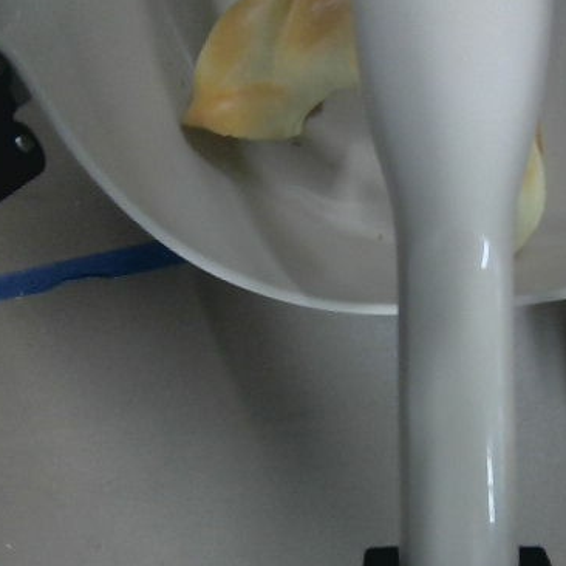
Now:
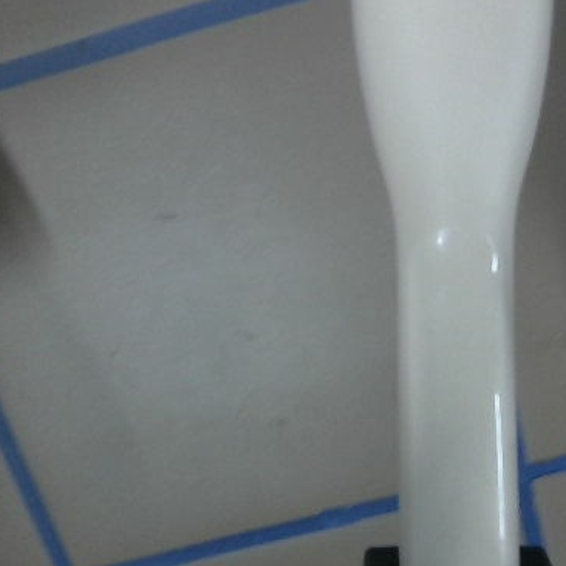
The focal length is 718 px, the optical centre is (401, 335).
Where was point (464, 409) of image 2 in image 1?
moved
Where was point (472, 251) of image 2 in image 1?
moved
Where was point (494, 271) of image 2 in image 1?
moved
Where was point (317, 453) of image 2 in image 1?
out of view
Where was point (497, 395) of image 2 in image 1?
moved
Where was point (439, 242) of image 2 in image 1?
moved
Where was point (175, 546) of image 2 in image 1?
out of view
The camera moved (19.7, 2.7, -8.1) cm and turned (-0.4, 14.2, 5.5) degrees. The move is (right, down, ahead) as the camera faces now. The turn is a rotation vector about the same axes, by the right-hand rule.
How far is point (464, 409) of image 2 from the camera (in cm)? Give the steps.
Match in image 1: it moved, so can't triangulate
Depth by eye ≈ 12.8 cm
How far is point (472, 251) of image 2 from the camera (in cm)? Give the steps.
Match in image 1: it moved, so can't triangulate
Depth by eye ≈ 12.7 cm
